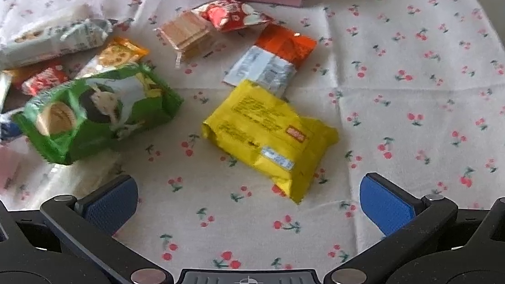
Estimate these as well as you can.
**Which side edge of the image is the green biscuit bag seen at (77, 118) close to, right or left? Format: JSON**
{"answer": "left"}

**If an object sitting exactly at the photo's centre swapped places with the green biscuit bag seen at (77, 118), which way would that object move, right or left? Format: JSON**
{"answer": "left"}

